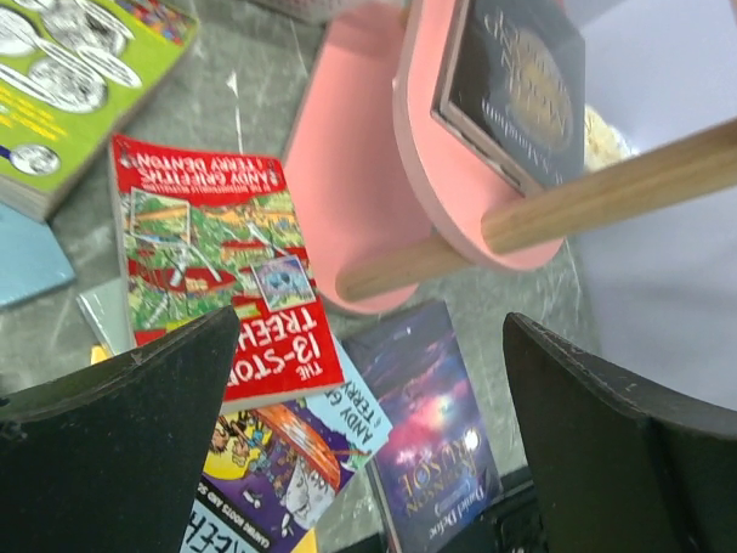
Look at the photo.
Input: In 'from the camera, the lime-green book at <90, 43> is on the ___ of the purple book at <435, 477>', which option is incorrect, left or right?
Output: right
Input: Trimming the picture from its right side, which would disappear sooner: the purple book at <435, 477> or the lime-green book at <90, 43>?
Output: the purple book
